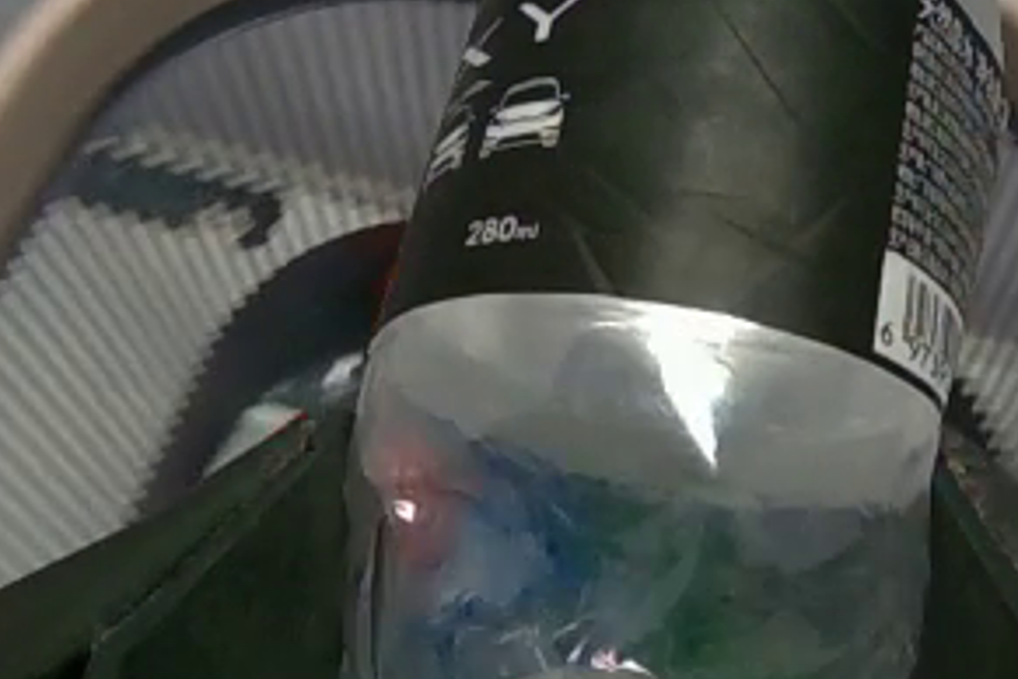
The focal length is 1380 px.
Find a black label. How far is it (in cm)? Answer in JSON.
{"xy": [725, 106], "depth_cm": 13.9}
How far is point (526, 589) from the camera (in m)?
0.13
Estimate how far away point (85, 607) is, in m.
0.09
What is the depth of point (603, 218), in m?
0.13
